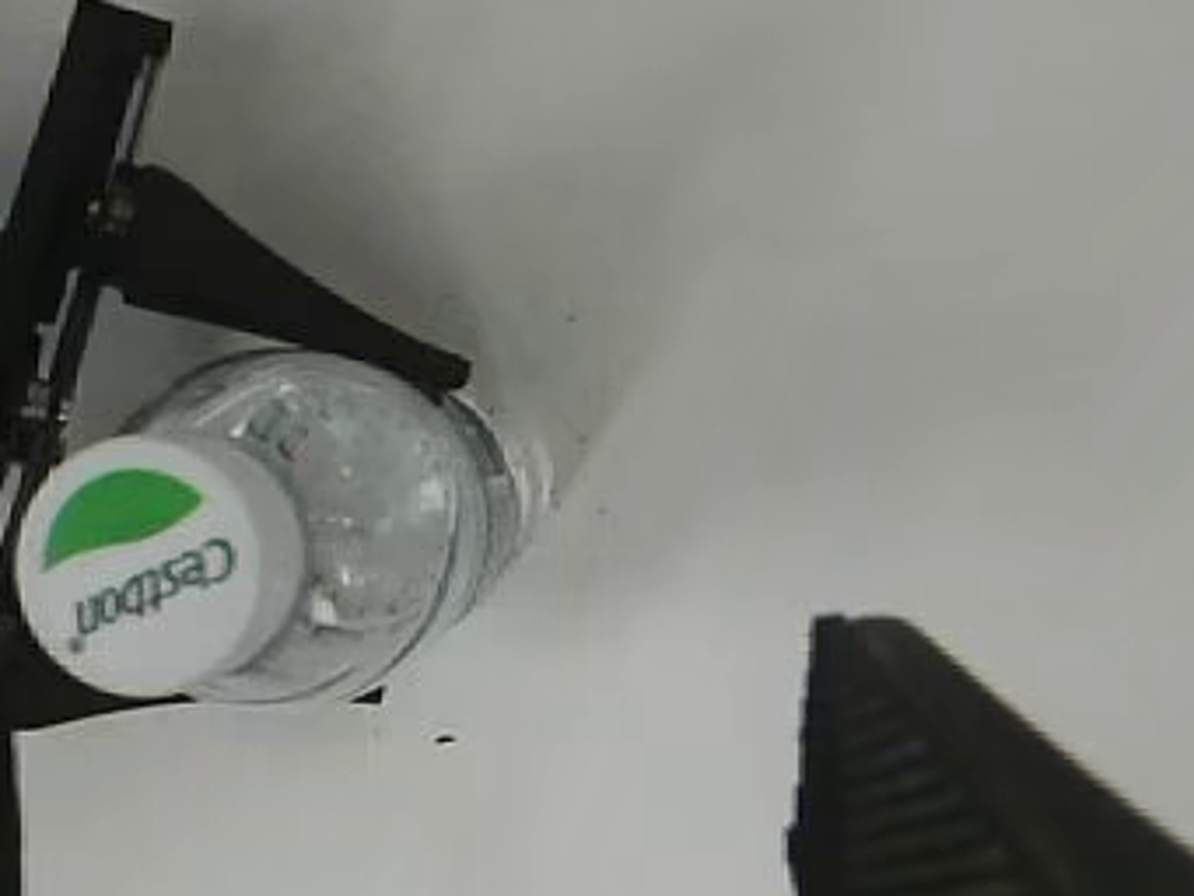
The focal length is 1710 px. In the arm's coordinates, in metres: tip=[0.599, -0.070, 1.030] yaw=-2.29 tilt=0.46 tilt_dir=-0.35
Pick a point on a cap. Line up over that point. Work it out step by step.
Cap: pixel (162, 565)
Spot straight below the gripper: (595, 518)
Gap right in the picture ≈ -0.041 m
Gap up in the picture ≈ 0.006 m, after correcting for the viewing angle (in raw pixels, the point is below the landing spot)
Picture right, in the arm's axes = (cos(yaw), sin(yaw)) = (cos(-2.29), sin(-2.29)) = (-0.659, -0.752)
Picture up, in the arm's axes = (-sin(yaw), cos(yaw)) = (0.752, -0.659)
Move = gap right × picture right + gap up × picture up = -0.041 × (-0.659, -0.752) + 0.006 × (0.752, -0.659) = (0.032, 0.027) m
Target = tip + move = (0.599, -0.070) + (0.032, 0.027) = (0.631, -0.043) m
Distance to move = √(0.032² + 0.027²) = 0.042 m
Lined up to begin with (within 0.02 m)? 0.042 ≥ 0.02, so no
